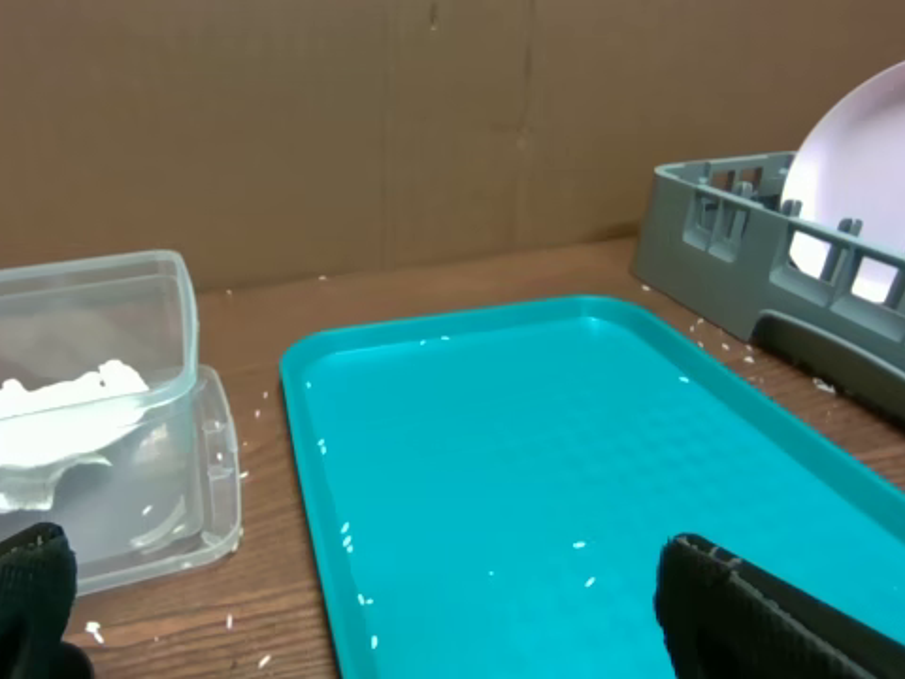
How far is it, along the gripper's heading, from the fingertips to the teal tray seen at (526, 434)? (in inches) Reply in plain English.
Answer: The axial distance from the jaws to the teal tray seen at (526, 434) is 10.1 in.
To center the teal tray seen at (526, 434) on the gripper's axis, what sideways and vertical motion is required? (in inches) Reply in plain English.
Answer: To line the gripper up with the teal tray seen at (526, 434) in its own frame, it should move 4.0 in right and 6.1 in down.
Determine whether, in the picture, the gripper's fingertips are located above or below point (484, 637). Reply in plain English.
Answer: The gripper's fingertips appear above point (484, 637) in the picture.
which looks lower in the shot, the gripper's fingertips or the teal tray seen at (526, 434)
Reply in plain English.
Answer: The gripper's fingertips are lower in the shot.
